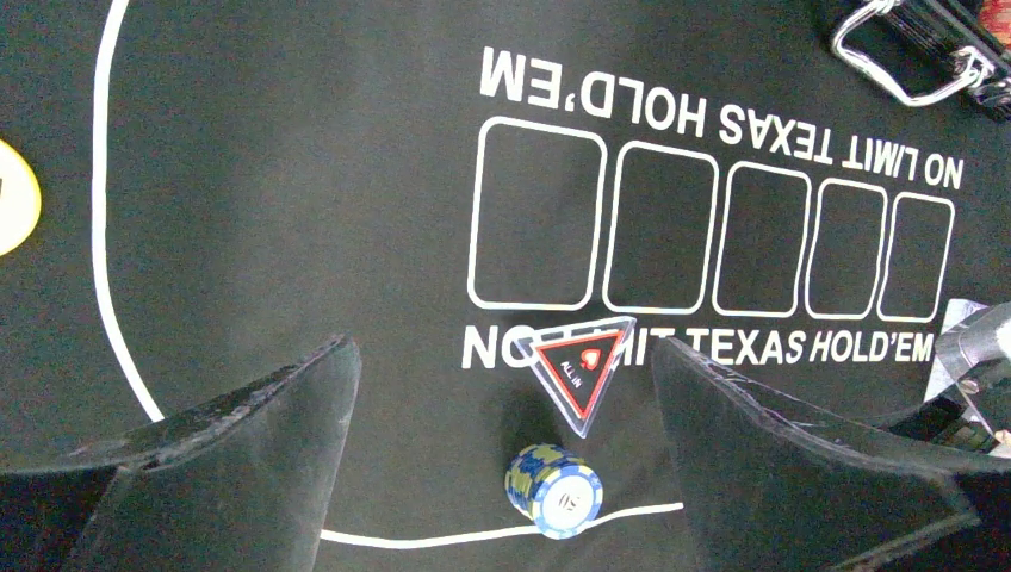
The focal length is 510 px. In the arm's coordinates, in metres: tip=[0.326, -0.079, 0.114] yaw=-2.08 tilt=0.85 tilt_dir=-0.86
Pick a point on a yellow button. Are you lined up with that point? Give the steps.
Yellow button: at (19, 185)
Going straight down, the gripper lands at: (424, 303)
Error right in the image ≈ -0.148 m
Error up in the image ≈ 0.052 m
Image right, in the arm's axes = (cos(yaw), sin(yaw)) = (cos(-2.08), sin(-2.08)) = (-0.487, -0.873)
Image up, in the arm's axes = (-sin(yaw), cos(yaw)) = (0.873, -0.487)
Move = error right × image right + error up × image up = -0.148 × (-0.487, -0.873) + 0.052 × (0.873, -0.487) = (0.117, 0.104) m
Goal = tip + move = (0.326, -0.079) + (0.117, 0.104) = (0.443, 0.025) m
Length of the move = √(0.117² + 0.104²) = 0.157 m
Lined up (within 0.02 m)? 0.157 ≥ 0.02, so no
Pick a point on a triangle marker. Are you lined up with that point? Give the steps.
Triangle marker: at (577, 350)
Going straight down, the gripper lands at: (424, 303)
Error right in the image ≈ 0.080 m
Error up in the image ≈ -0.029 m
Image right, in the arm's axes = (cos(yaw), sin(yaw)) = (cos(-2.08), sin(-2.08)) = (-0.487, -0.873)
Image up, in the arm's axes = (-sin(yaw), cos(yaw)) = (0.873, -0.487)
Move = error right × image right + error up × image up = 0.080 × (-0.487, -0.873) + (-0.029) × (0.873, -0.487) = (-0.064, -0.056) m
Goal = tip + move = (0.326, -0.079) + (-0.064, -0.056) = (0.262, -0.135) m
Length of the move = √((-0.064)² + (-0.056)²) = 0.085 m
Lined up (within 0.02 m)? 0.085 ≥ 0.02, so no
